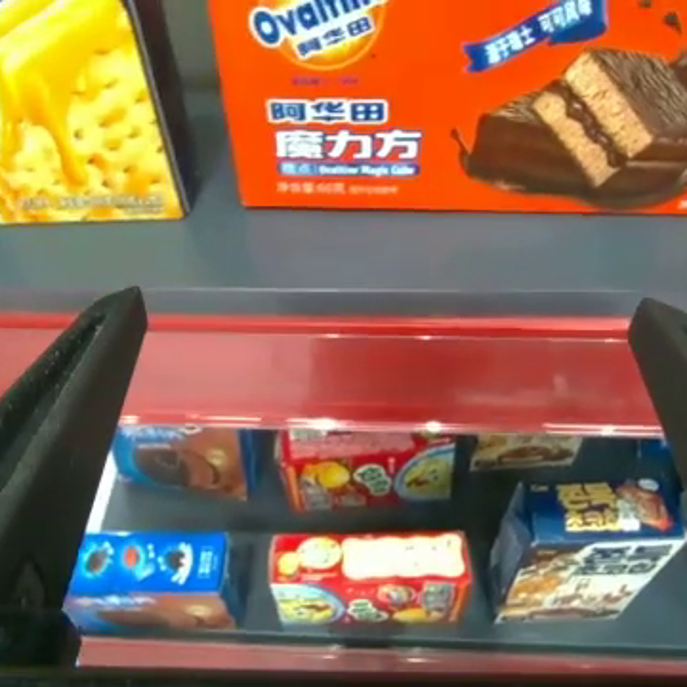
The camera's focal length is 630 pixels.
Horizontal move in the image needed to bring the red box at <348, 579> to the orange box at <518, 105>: right.
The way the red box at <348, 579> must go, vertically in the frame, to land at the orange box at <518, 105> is up.
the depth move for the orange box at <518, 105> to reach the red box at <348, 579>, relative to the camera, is farther
